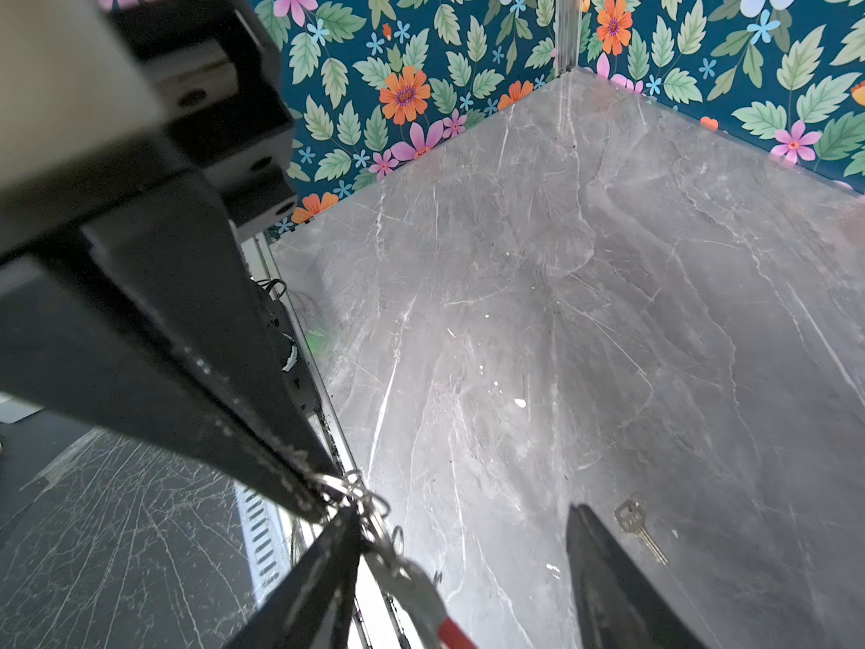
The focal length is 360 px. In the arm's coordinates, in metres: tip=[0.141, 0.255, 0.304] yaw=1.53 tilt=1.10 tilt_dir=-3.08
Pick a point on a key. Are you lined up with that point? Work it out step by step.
Key: pixel (627, 515)
Going straight down, the gripper lands at: (520, 571)
Offset right in the picture: about 0.102 m
Offset up in the picture: about 0.039 m
Picture right, in the arm's axes = (cos(yaw), sin(yaw)) = (cos(1.53), sin(1.53)) = (0.041, 0.999)
Picture up, in the arm's axes = (-sin(yaw), cos(yaw)) = (-0.999, 0.041)
Move = offset right * picture right + offset up * picture up = 0.102 * (0.041, 0.999) + 0.039 * (-0.999, 0.041) = (-0.035, 0.103) m
Target = tip + move = (0.141, 0.255) + (-0.035, 0.103) = (0.106, 0.358) m
Length of the move = sqrt((-0.035)^2 + 0.103^2) = 0.109 m
Lined up (within 0.02 m)? 0.109 >= 0.02, so no
